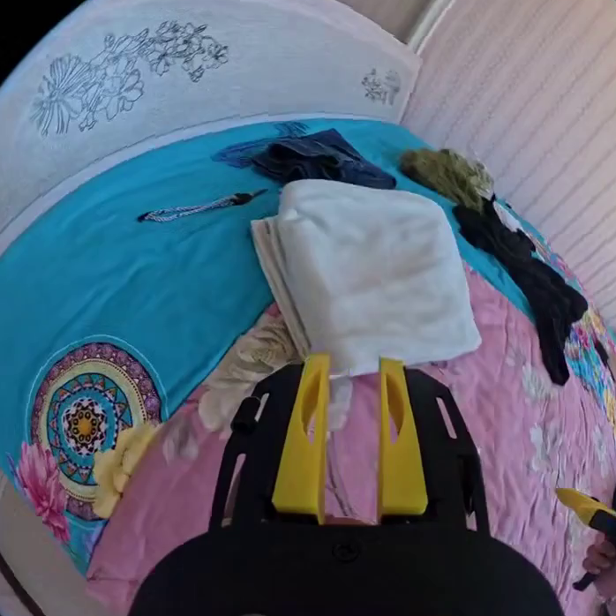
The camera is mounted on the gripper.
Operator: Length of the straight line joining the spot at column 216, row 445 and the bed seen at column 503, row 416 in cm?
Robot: about 42.7cm
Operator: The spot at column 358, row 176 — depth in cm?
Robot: about 51.2cm
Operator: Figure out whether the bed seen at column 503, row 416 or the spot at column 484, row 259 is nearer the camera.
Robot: the bed seen at column 503, row 416
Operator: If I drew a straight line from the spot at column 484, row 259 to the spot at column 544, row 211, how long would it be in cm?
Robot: about 116.4cm
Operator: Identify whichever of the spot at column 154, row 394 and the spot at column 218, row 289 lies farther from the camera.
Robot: the spot at column 218, row 289
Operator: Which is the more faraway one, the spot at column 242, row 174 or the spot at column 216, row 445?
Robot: the spot at column 242, row 174
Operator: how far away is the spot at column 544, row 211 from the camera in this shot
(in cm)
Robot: about 105.5cm
